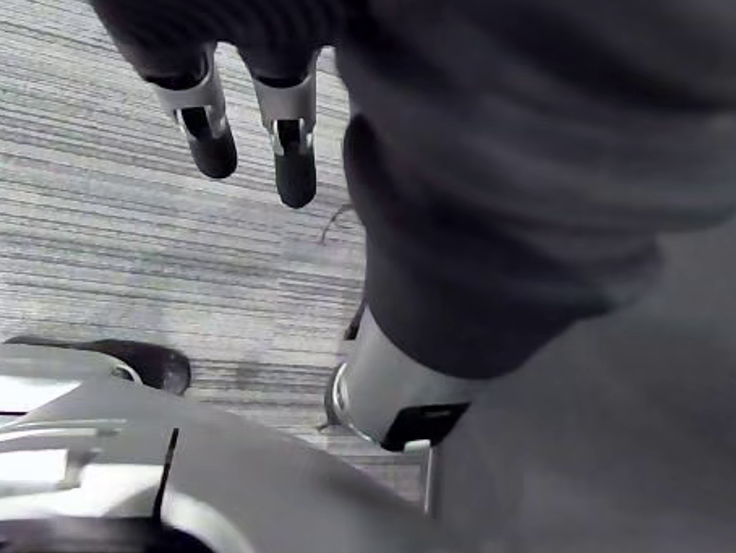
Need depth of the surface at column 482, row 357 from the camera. Somewhere near 96 mm.
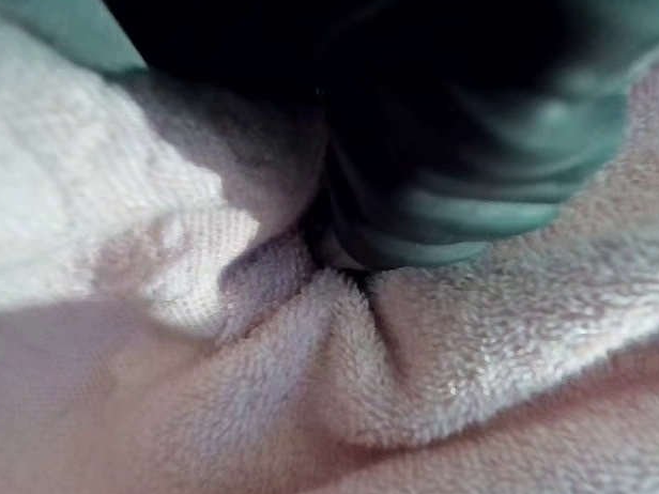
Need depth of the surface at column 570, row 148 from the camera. Somewhere near 55 mm.
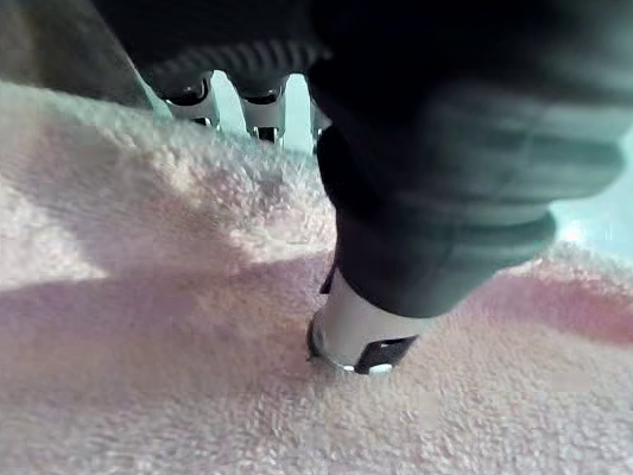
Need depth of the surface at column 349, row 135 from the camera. Somewhere near 65 mm.
